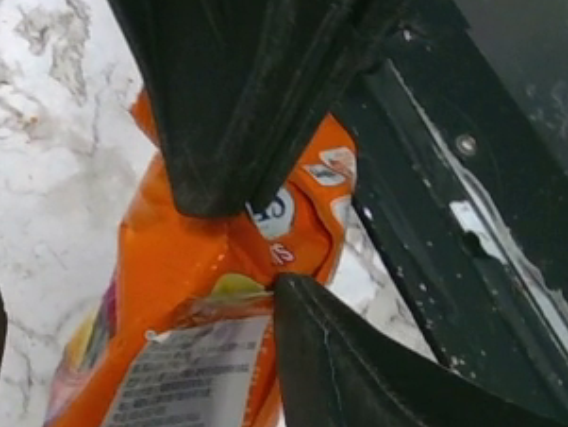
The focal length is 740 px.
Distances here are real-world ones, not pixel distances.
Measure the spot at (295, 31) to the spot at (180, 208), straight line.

4.7 cm

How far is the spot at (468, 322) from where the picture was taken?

40.0 cm

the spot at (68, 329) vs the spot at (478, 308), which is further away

The spot at (478, 308)

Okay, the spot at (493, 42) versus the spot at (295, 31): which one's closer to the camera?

The spot at (295, 31)

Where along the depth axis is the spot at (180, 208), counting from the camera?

14.0 cm

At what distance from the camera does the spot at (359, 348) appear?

10.5 cm

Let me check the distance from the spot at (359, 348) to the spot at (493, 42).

41.1 cm

